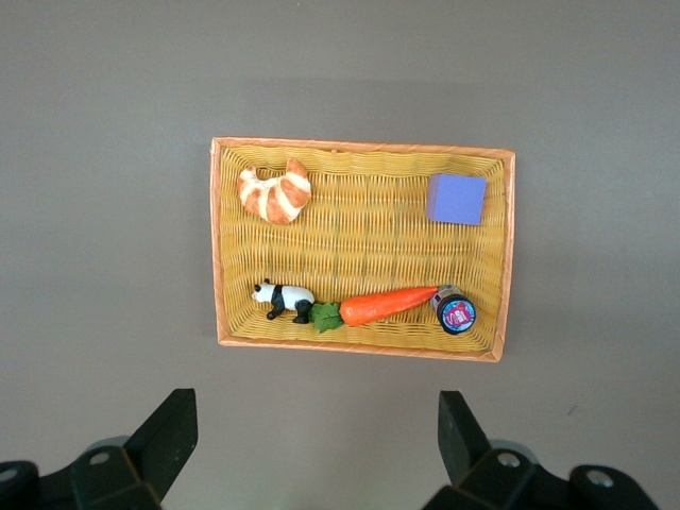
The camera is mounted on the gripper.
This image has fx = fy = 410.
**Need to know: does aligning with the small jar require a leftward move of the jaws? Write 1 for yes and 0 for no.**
0

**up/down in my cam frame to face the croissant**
Up

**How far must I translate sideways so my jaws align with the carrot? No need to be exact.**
Right by 33 mm

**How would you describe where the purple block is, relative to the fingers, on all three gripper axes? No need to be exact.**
Right by 152 mm, up by 111 mm, forward by 376 mm

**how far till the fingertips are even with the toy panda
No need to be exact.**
428 mm

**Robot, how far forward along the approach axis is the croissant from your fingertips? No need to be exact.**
403 mm

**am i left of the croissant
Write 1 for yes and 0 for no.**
0

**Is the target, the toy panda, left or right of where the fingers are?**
Left

